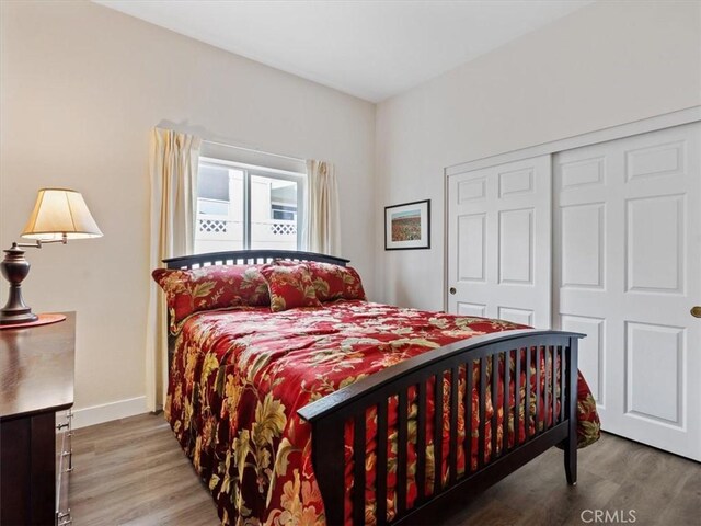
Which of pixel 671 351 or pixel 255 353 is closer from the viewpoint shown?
pixel 255 353

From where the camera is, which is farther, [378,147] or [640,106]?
[378,147]

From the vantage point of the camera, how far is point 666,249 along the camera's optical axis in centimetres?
219

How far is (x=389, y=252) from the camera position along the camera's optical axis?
405 cm

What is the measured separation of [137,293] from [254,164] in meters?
1.45

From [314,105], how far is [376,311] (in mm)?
2308

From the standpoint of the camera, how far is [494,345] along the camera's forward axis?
4.61ft

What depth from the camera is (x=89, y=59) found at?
2.50 metres

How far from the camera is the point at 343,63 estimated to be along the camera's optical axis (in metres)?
3.30

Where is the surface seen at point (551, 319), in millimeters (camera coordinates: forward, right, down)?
(2721, 1498, 420)

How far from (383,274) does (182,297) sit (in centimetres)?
226

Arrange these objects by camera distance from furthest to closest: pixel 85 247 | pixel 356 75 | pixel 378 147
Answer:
1. pixel 378 147
2. pixel 356 75
3. pixel 85 247

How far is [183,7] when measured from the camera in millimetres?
2570

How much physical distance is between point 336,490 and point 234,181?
9.29 ft

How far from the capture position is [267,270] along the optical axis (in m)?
2.79

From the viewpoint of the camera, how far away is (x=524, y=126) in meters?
2.85

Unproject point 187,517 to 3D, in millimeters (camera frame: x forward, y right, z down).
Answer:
(1591, -709, 1110)

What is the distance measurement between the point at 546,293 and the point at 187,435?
2.59m

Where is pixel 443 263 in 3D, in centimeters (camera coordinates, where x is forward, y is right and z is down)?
(349, 89, 1)

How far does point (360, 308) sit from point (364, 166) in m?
2.03

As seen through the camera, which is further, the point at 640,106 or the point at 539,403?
the point at 640,106

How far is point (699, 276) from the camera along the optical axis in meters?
2.08

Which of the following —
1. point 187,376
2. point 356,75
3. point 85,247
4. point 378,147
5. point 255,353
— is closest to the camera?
point 255,353
